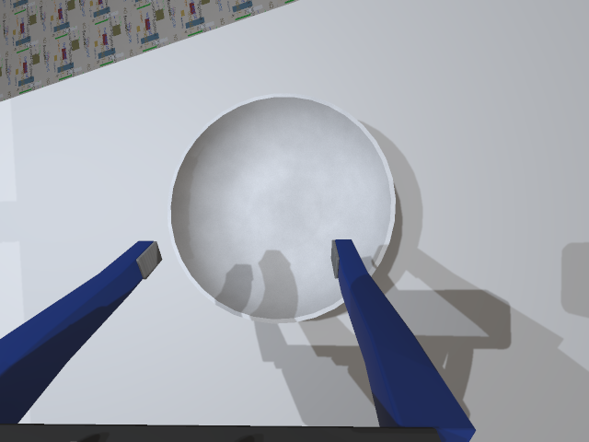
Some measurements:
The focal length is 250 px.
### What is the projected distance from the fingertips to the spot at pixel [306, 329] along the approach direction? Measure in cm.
3.3

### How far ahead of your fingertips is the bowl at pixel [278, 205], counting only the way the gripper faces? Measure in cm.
9.0

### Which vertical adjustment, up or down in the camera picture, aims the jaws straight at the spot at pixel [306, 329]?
down

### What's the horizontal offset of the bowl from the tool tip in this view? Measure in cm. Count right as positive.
1.2

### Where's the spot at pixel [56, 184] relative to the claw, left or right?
left

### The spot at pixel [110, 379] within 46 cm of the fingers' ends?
Yes.

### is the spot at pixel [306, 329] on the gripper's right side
Yes.

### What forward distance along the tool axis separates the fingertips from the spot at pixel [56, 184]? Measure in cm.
13.6

